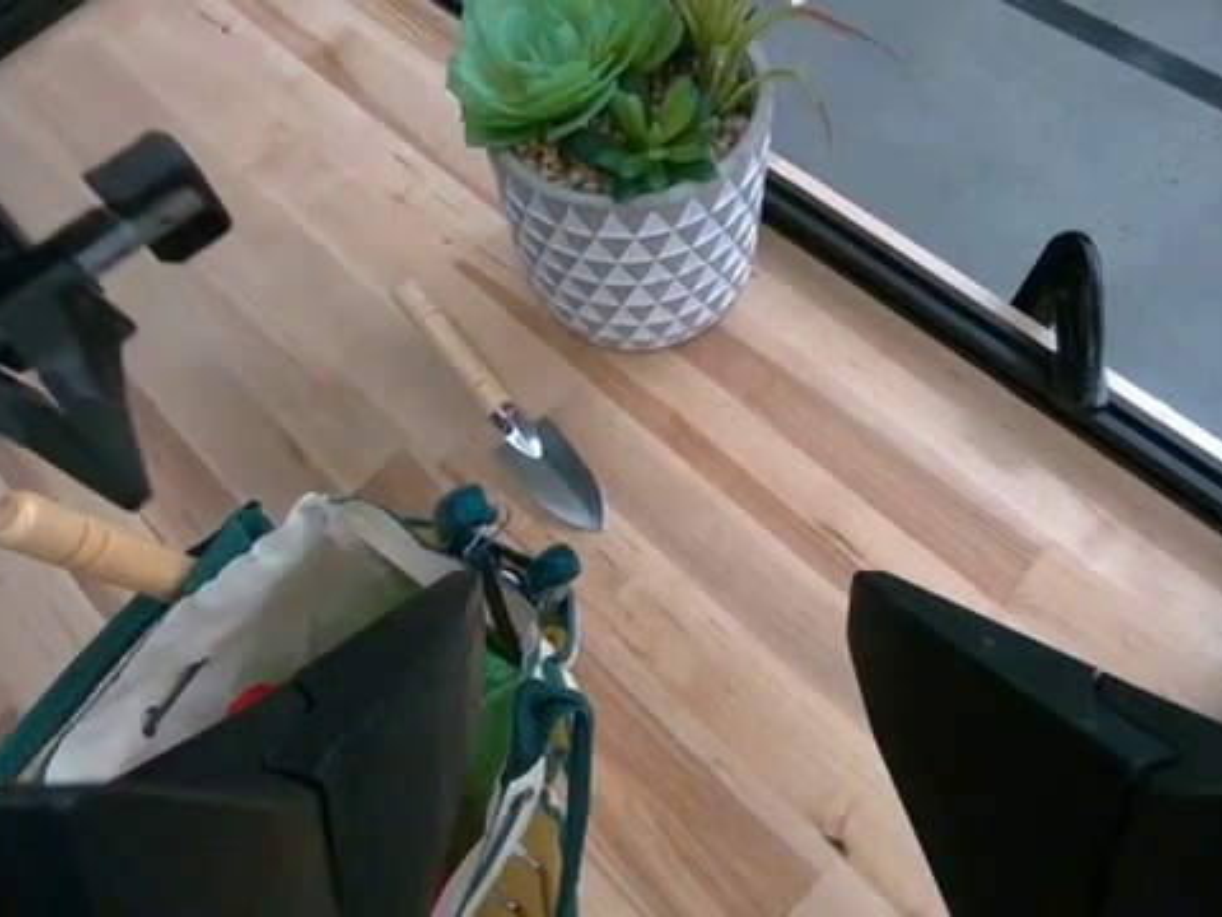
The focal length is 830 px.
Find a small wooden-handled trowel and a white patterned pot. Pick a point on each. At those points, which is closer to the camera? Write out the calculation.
Small wooden-handled trowel: pixel (551, 469), depth ≈ 42.7 cm
White patterned pot: pixel (635, 266), depth ≈ 37.2 cm
Compare the depths: 37.2 < 42.7
Closer to the camera: white patterned pot
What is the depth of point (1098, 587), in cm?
37.8
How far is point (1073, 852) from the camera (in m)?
0.065
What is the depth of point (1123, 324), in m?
1.325
